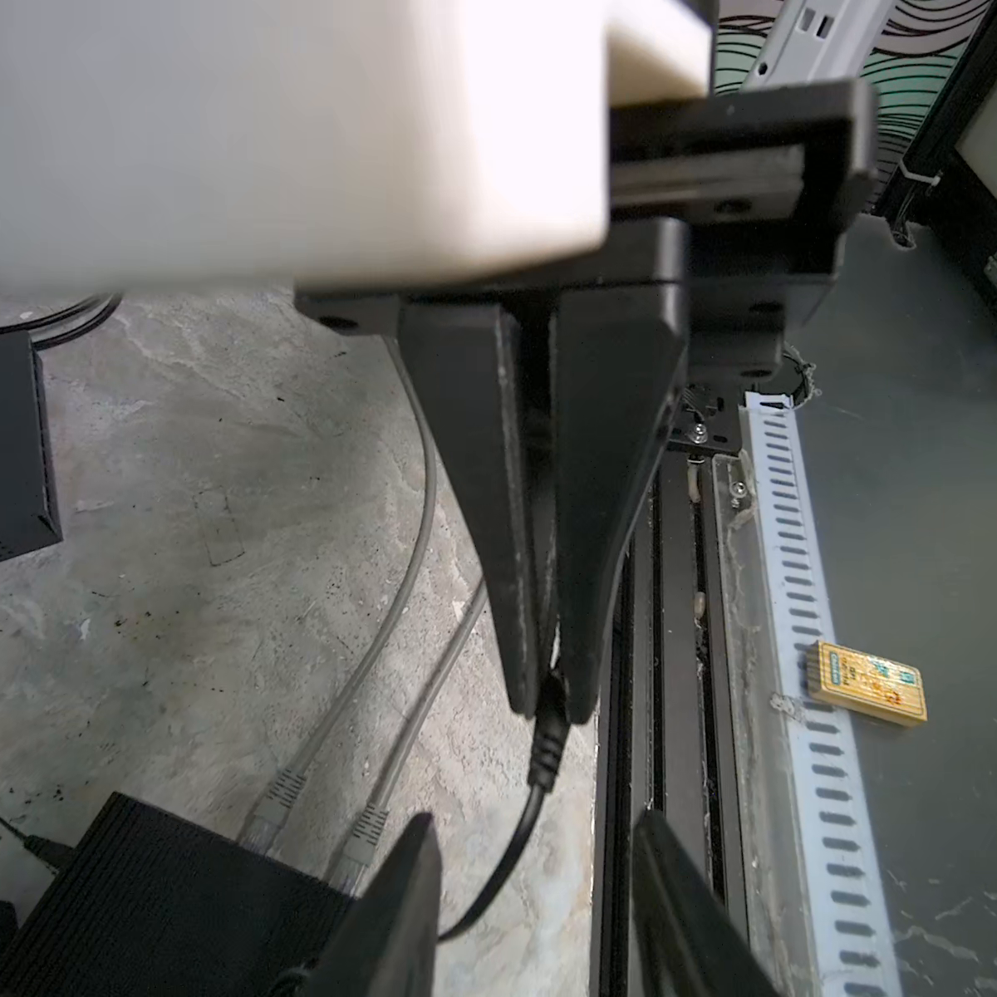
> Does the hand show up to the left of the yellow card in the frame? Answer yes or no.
yes
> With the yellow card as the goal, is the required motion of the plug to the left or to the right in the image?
right
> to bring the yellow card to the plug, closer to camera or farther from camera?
closer
